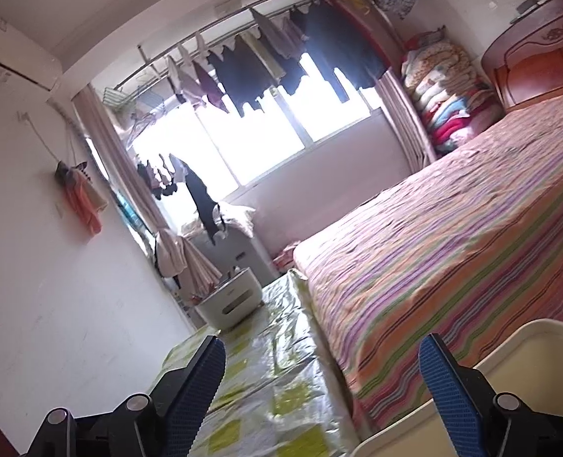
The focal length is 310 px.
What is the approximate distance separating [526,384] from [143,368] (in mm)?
1320

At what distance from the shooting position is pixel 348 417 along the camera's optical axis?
276 mm

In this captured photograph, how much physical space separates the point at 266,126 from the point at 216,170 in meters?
0.657

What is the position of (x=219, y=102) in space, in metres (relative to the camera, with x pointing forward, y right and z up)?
(2.498, -0.564, 1.105)

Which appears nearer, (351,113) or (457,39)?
(457,39)

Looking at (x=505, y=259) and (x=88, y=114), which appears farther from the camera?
(x=88, y=114)

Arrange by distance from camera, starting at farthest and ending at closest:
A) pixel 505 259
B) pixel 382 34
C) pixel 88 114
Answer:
pixel 382 34, pixel 88 114, pixel 505 259

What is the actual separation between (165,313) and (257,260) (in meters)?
0.929

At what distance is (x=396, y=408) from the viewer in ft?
1.044

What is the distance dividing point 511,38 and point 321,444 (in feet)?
8.549

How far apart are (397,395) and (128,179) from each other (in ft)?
6.784

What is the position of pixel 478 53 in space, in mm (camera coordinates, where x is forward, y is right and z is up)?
(1948, 1613, 1606)

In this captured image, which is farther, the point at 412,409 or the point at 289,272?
the point at 289,272

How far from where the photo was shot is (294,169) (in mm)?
2945

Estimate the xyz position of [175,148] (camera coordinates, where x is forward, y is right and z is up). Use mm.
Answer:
(2858, -1064, 805)

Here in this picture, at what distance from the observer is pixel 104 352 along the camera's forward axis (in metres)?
0.963

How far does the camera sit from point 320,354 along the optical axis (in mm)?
434

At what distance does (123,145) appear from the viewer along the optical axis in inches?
77.97

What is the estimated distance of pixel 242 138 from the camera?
293.3 centimetres

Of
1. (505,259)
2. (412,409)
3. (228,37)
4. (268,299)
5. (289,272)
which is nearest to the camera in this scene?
(412,409)

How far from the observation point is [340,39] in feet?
7.509

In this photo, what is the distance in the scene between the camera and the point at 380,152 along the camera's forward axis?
2.943m

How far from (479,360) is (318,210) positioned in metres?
2.631
